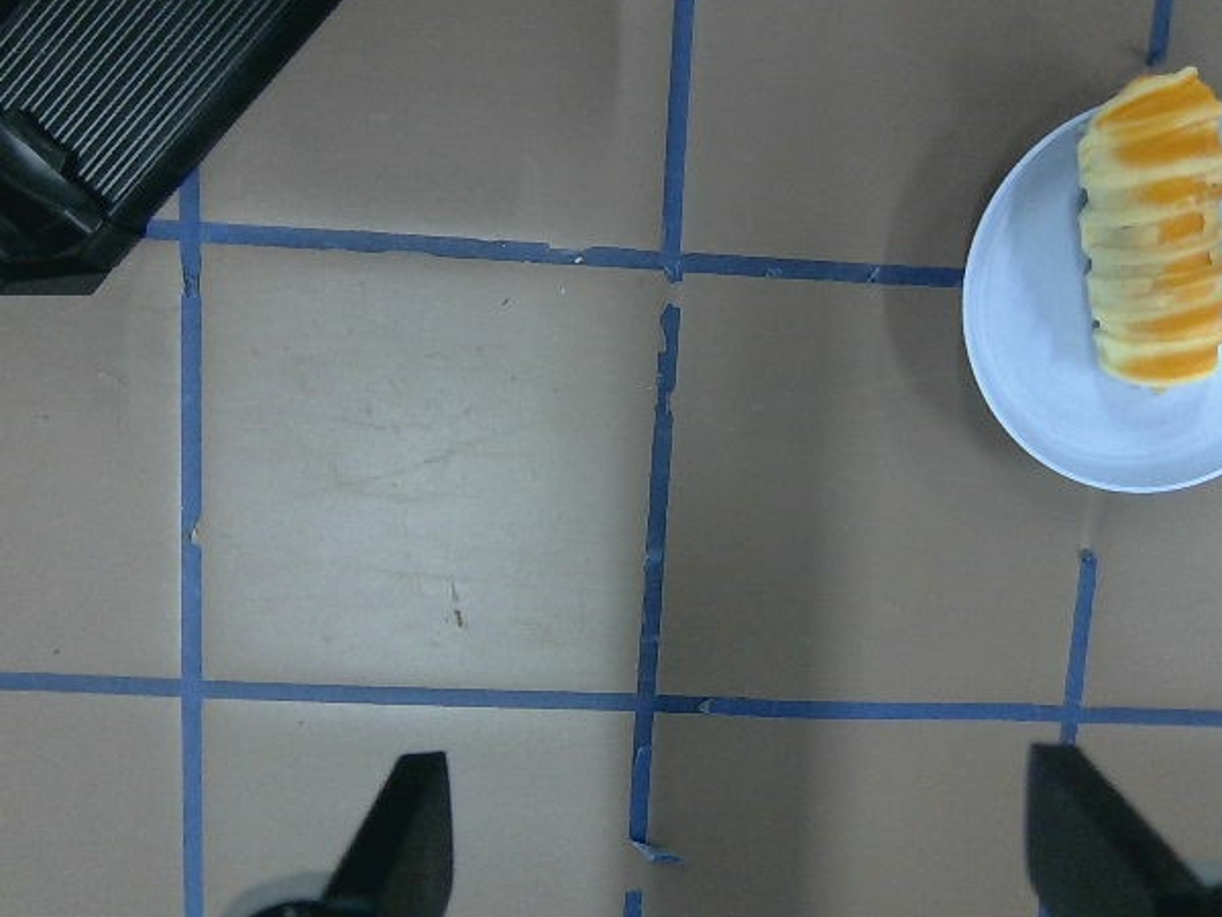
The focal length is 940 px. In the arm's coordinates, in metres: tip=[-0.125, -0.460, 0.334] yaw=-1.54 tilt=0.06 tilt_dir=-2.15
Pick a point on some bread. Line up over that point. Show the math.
Bread: at (1155, 223)
Spot straight below the gripper: (647, 449)
Error right in the picture ≈ 0.237 m
Error up in the picture ≈ 0.112 m
Picture right, in the arm's axes = (cos(yaw), sin(yaw)) = (cos(-1.54), sin(-1.54)) = (0.031, -1.000)
Picture up, in the arm's axes = (-sin(yaw), cos(yaw)) = (1.000, 0.031)
Move = error right * picture right + error up * picture up = 0.237 * (0.031, -1.000) + 0.112 * (1.000, 0.031) = (0.119, -0.234) m
New position = tip + move = (-0.125, -0.460) + (0.119, -0.234) = (-0.006, -0.694) m
Length of the move = sqrt(0.119^2 + (-0.234)^2) = 0.263 m
Lined up already (within 0.02 m)? 0.263 >= 0.02, so no
